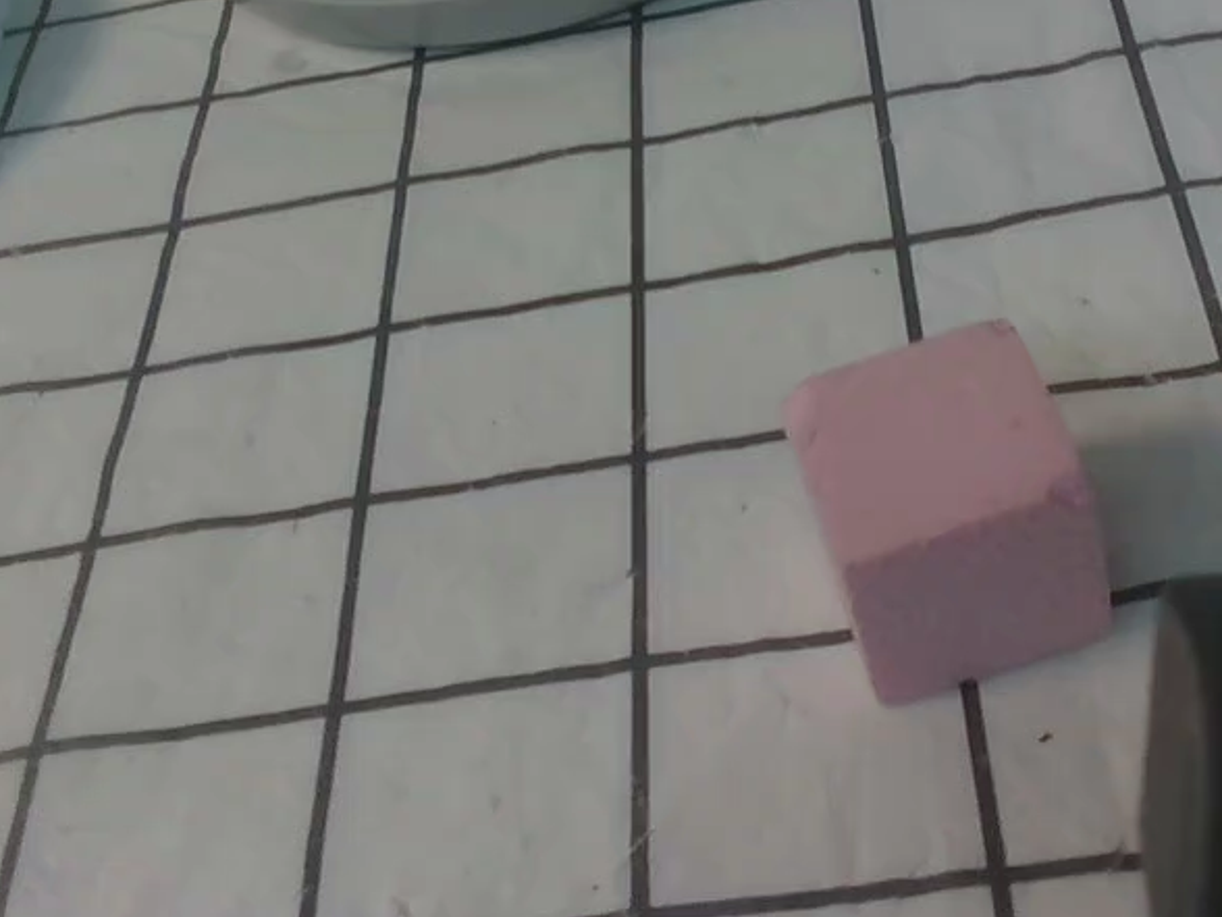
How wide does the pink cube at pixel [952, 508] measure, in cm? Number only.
3.5

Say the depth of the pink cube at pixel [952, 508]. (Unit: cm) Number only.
24.4

